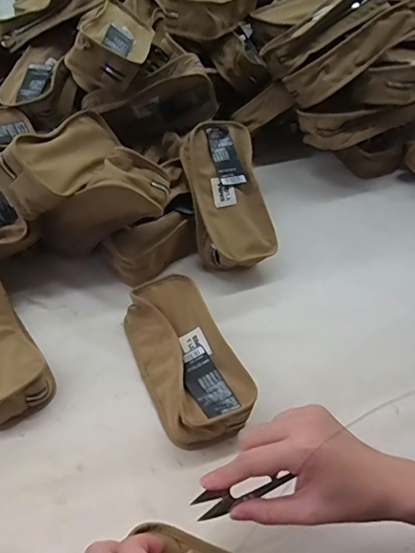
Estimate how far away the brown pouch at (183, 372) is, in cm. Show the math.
Edge pixels: (156, 279), (224, 440)
Physical size: about 18.7 cm
Size in the image = sqrt((224 - 156)^2 + (440 - 279)^2) = 175 px
Focal length: about 480 px
Distance = focal length * physical size / size in the image = 480 * 18.7 / 175 = 51.3 cm
